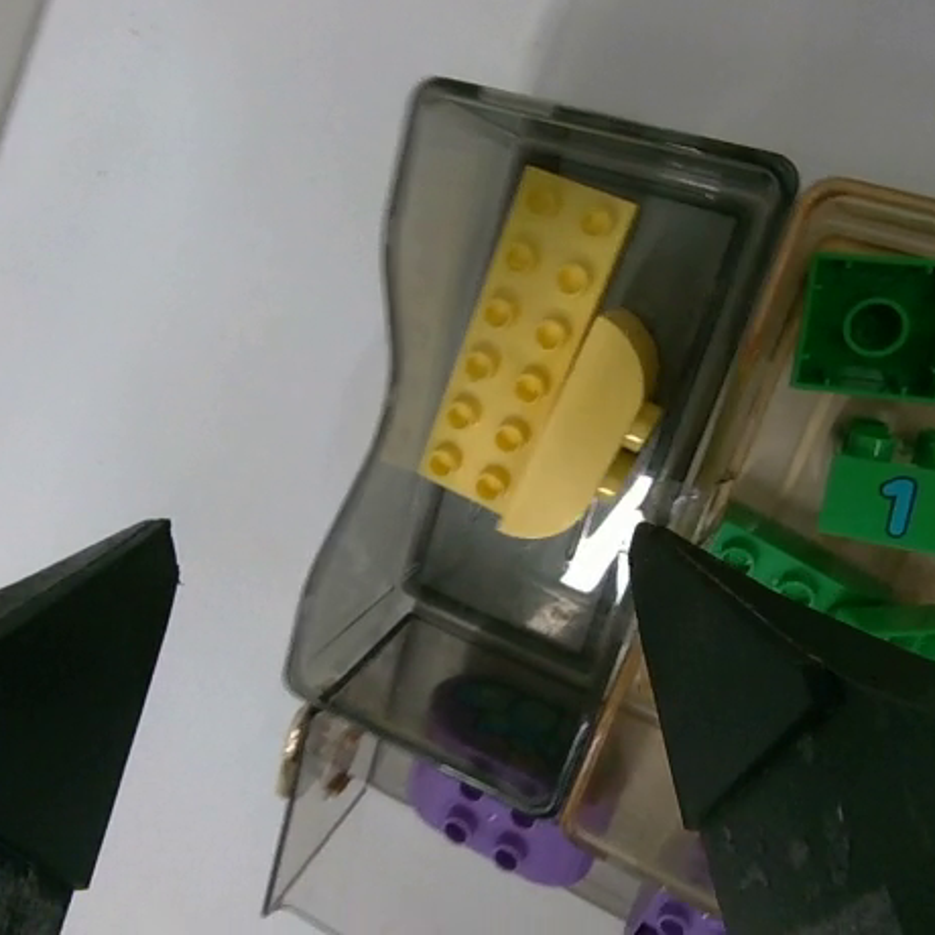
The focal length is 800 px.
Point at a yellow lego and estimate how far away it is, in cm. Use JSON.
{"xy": [564, 234], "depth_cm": 21.5}
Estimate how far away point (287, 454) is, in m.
0.282
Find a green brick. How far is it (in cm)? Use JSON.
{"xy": [881, 320], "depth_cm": 18.5}
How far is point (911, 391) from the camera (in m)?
0.185
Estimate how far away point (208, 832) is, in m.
0.338
